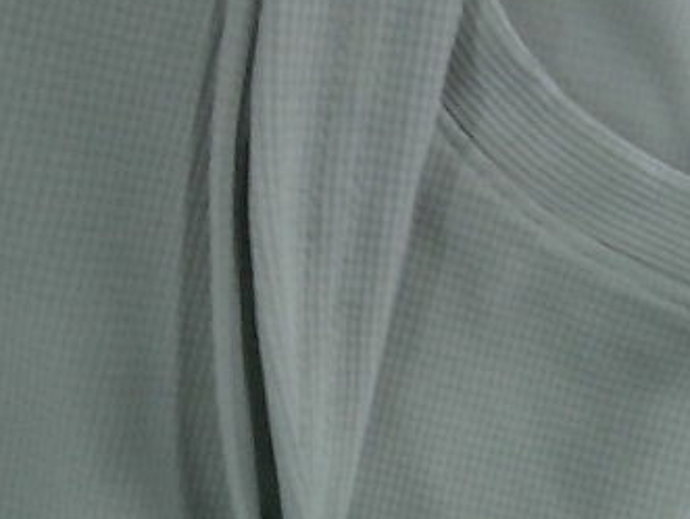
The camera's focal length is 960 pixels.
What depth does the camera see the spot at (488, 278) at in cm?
Approx. 17.7 cm.
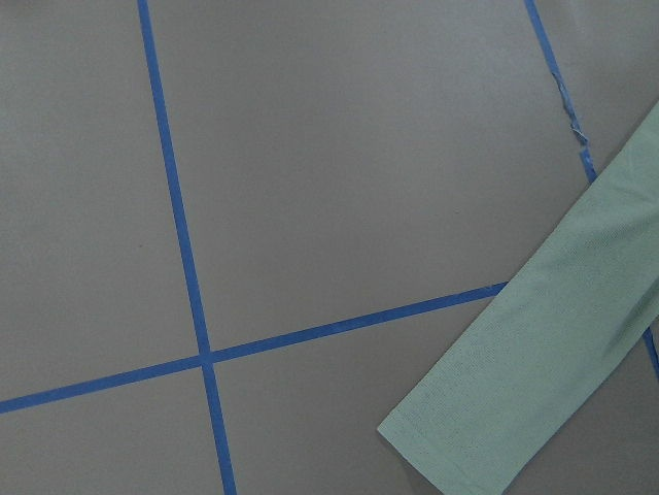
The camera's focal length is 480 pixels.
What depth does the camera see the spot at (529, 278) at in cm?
Approx. 45.1 cm.
